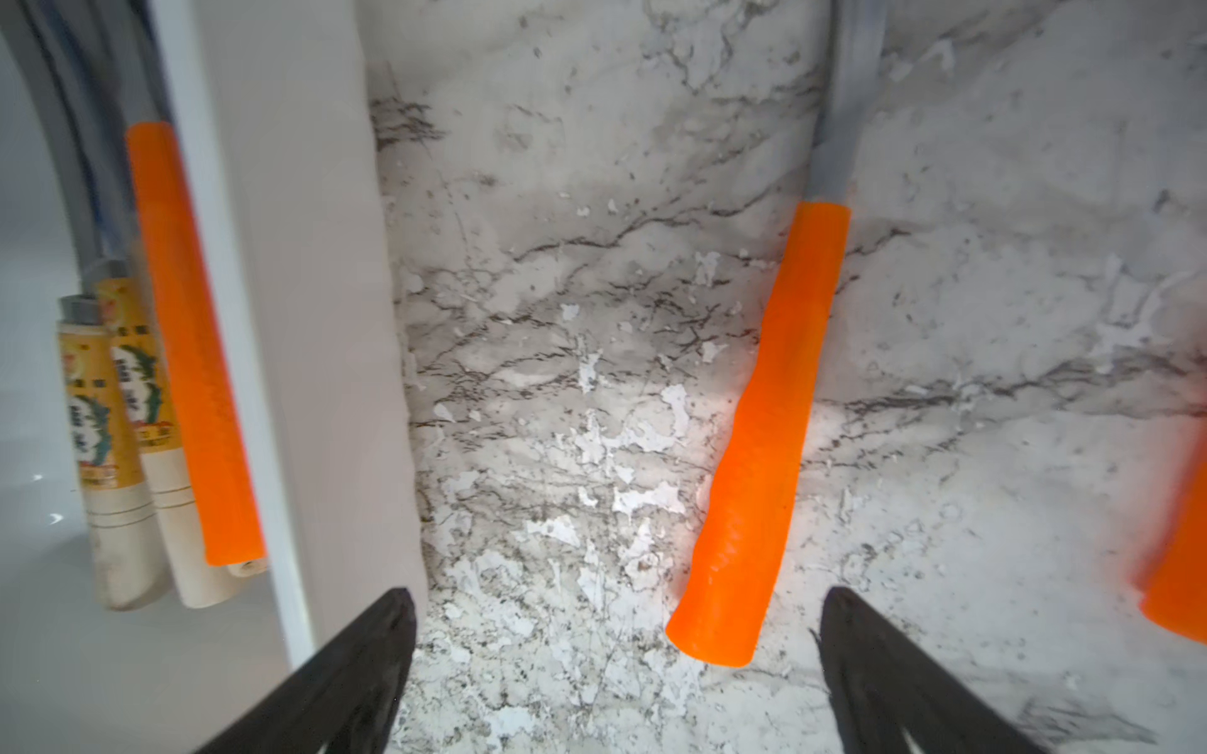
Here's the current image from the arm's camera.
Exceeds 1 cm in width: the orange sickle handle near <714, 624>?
Yep.
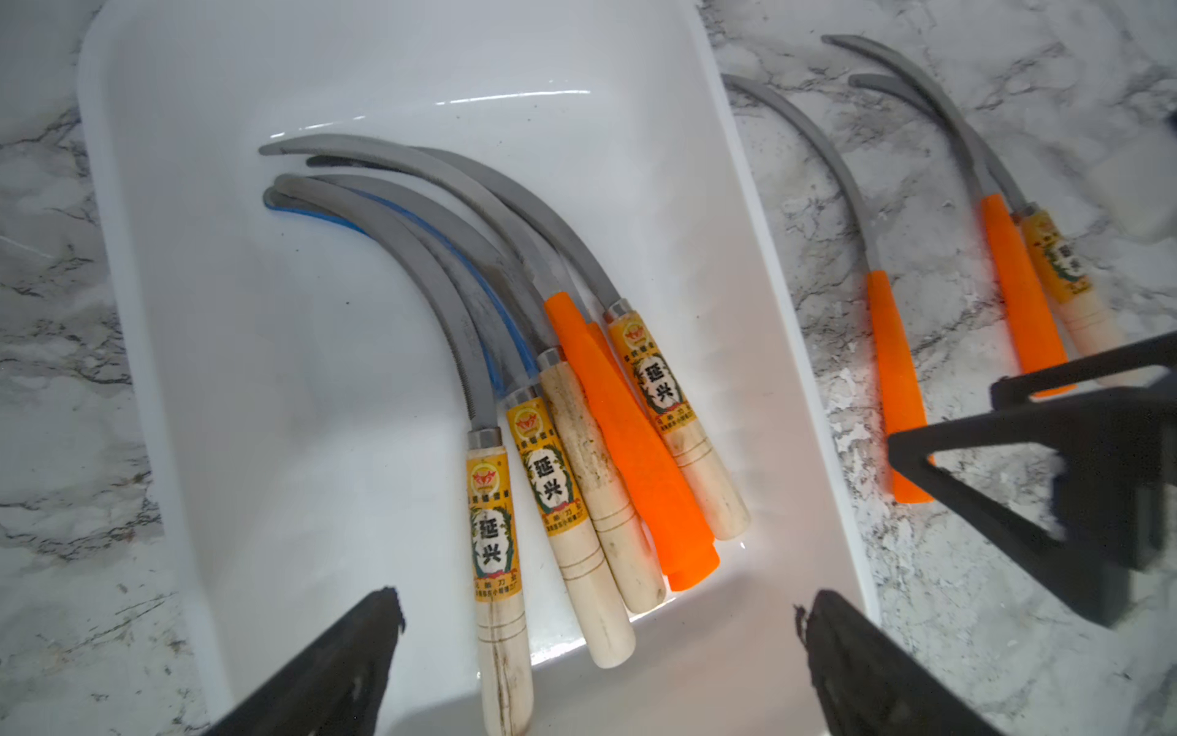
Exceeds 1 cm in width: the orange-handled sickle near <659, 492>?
Yep.
